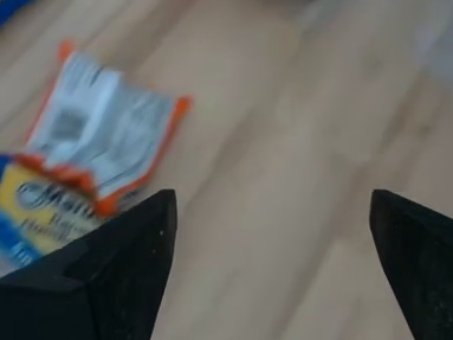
1. How far ahead along the tool axis is the blue-and-yellow packet located at x=23, y=211 from the TCP?
The blue-and-yellow packet located at x=23, y=211 is 14.7 cm ahead.
2. So is the blue-and-yellow packet located at x=23, y=211 left of the fingers, or right of them?
For the blue-and-yellow packet located at x=23, y=211, it's left.
3. Should the gripper go up or down in the onboard camera view so it's aimed squarely at the blue-and-yellow packet located at x=23, y=211?
Down from the camera's view.
